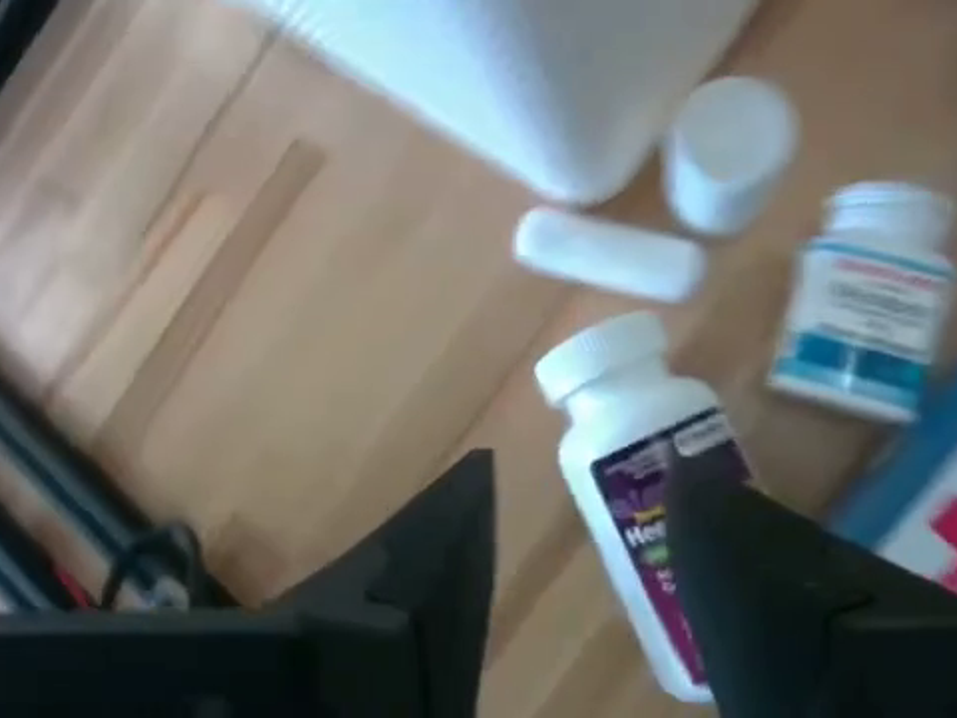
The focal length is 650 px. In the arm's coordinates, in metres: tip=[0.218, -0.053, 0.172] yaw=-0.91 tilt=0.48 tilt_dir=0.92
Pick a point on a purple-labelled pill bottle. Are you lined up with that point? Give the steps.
Purple-labelled pill bottle: pixel (646, 497)
Where the gripper would land: (597, 460)
Offset right in the picture ≈ 0.016 m
Offset up in the picture ≈ -0.012 m
Picture right, in the arm's axes = (cos(yaw), sin(yaw)) = (cos(-0.91), sin(-0.91)) = (0.614, -0.790)
Picture up, in the arm's axes = (-sin(yaw), cos(yaw)) = (0.790, 0.614)
Move = offset right * picture right + offset up * picture up = 0.016 * (0.614, -0.790) + (-0.012) * (0.790, 0.614) = (0.000, -0.020) m
Goal = tip + move = (0.218, -0.053) + (0.000, -0.020) = (0.218, -0.073) m
Length of the move = sqrt(0.000^2 + (-0.020)^2) = 0.02000 m
Lined up (within 0.02 m)? 0.02000 >= 0.02, so no
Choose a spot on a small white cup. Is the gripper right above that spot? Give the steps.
Small white cup: pixel (732, 148)
Where the gripper would land: (597, 460)
Offset right in the picture ≈ 0.046 m
Offset up in the picture ≈ 0.102 m
Picture right, in the arm's axes = (cos(yaw), sin(yaw)) = (cos(-0.91), sin(-0.91)) = (0.614, -0.790)
Picture up, in the arm's axes = (-sin(yaw), cos(yaw)) = (0.790, 0.614)
Move = offset right * picture right + offset up * picture up = 0.046 * (0.614, -0.790) + 0.102 * (0.790, 0.614) = (0.109, 0.026) m
Goal = tip + move = (0.218, -0.053) + (0.109, 0.026) = (0.327, -0.027) m
Length of the move = sqrt(0.109^2 + 0.026^2) = 0.112 m
Lined up (within 0.02 m)? 0.112 >= 0.02, so no
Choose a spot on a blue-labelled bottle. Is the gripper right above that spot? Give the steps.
Blue-labelled bottle: pixel (860, 300)
Where the gripper would land: (597, 460)
Offset right in the picture ≈ 0.094 m
Offset up in the picture ≈ 0.055 m
Picture right, in the arm's axes = (cos(yaw), sin(yaw)) = (cos(-0.91), sin(-0.91)) = (0.614, -0.790)
Picture up, in the arm's axes = (-sin(yaw), cos(yaw)) = (0.790, 0.614)
Move = offset right * picture right + offset up * picture up = 0.094 * (0.614, -0.790) + 0.055 * (0.790, 0.614) = (0.101, -0.040) m
Goal = tip + move = (0.218, -0.053) + (0.101, -0.040) = (0.319, -0.093) m
Length of the move = sqrt(0.101^2 + (-0.040)^2) = 0.109 m
Lined up (within 0.02 m)? 0.109 >= 0.02, so no
